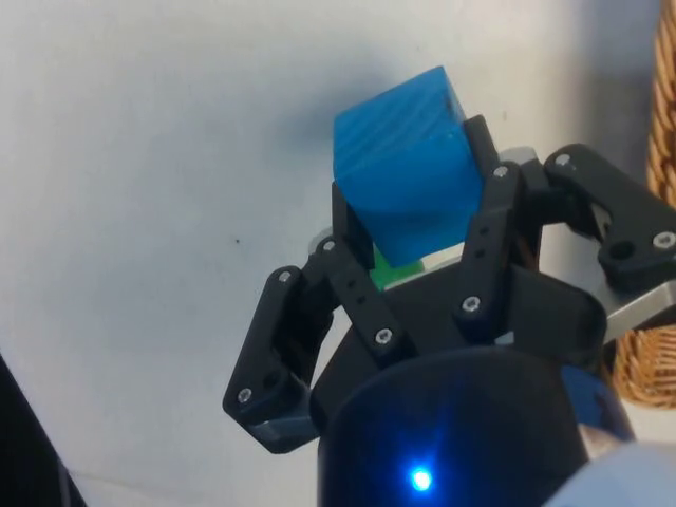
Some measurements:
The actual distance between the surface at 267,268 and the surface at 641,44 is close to 23.6 cm.
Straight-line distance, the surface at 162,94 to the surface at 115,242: 10.8 cm.
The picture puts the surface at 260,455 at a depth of 54.5 cm.
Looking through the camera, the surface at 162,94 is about 32.5 cm away.
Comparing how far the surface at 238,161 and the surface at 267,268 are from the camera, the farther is the surface at 267,268.
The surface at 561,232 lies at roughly 37.8 cm from the camera.
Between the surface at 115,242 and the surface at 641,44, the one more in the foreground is the surface at 641,44.
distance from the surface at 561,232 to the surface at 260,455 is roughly 31.4 cm
